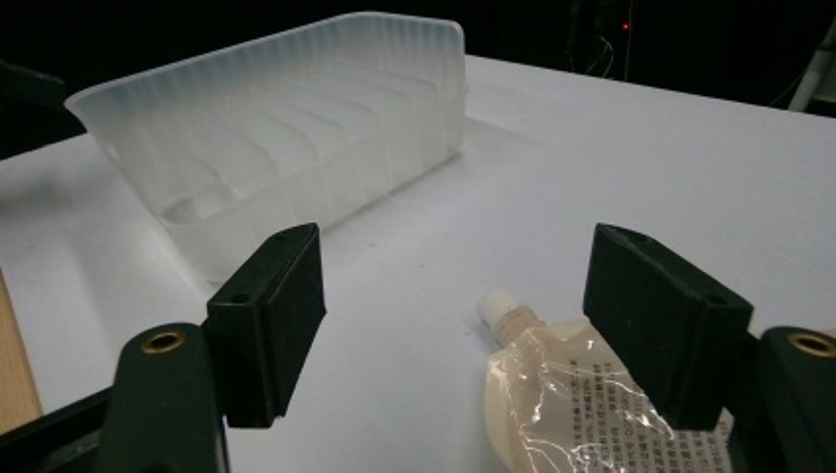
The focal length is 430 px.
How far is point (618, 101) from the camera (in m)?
0.39
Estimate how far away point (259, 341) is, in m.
0.07
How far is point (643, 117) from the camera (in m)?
0.36
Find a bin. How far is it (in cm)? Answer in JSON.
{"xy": [286, 168], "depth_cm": 23.2}
